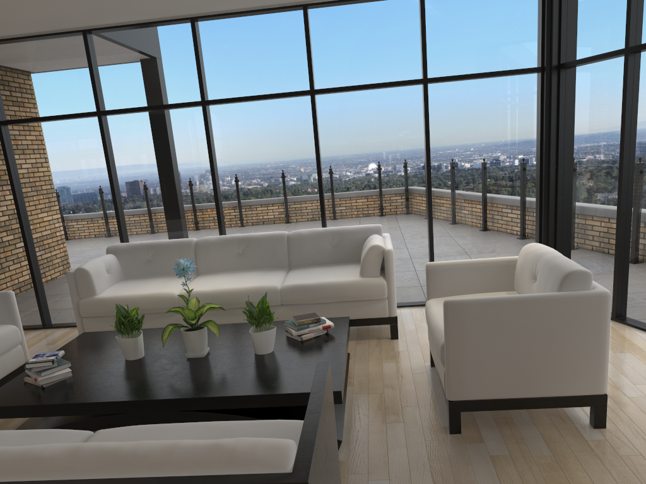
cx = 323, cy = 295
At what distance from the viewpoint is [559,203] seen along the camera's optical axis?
4.91 m

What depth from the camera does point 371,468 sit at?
2753 millimetres

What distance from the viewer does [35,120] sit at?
16.9 feet

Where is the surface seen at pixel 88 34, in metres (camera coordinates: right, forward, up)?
(-2.09, 4.95, 2.32)

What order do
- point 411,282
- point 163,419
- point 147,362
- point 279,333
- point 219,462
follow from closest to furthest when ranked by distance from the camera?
point 219,462
point 163,419
point 147,362
point 279,333
point 411,282

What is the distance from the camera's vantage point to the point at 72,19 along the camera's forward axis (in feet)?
15.0

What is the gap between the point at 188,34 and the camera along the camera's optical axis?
193 inches

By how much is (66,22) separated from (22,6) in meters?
0.57

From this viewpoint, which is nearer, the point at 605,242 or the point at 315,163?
the point at 605,242

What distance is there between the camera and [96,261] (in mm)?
4781

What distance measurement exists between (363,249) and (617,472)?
2687 millimetres

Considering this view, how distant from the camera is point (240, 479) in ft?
4.68

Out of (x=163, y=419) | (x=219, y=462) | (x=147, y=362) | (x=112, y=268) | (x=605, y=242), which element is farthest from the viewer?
(x=112, y=268)

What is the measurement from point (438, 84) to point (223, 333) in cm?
287

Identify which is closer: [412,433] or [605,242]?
[412,433]

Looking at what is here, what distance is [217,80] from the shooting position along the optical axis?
4.99 meters

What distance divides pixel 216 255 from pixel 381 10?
2.55m

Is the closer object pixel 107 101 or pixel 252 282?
pixel 252 282

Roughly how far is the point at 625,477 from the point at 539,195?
3073 millimetres

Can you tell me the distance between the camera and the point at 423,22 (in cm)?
469

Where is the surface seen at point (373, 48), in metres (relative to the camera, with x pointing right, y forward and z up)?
(0.43, 4.82, 2.14)

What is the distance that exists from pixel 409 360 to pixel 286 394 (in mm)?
1452

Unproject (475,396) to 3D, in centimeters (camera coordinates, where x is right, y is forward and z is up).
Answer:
(80, 293, -53)
